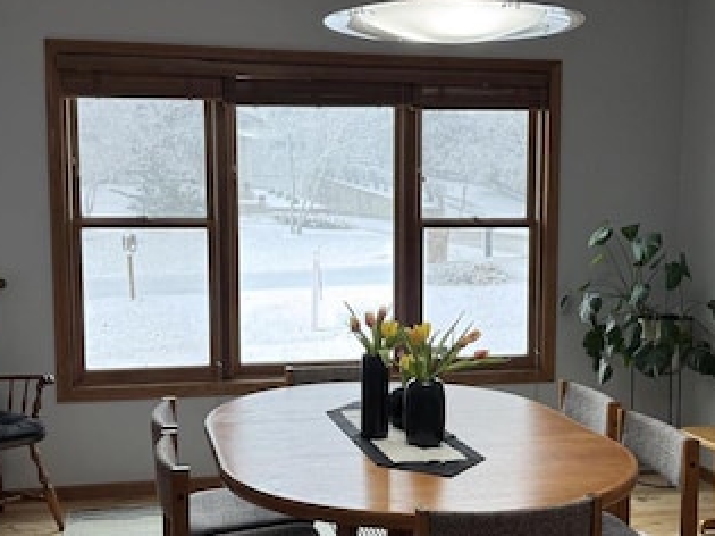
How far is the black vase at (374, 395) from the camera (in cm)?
286.6
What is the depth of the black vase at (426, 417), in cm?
279.9
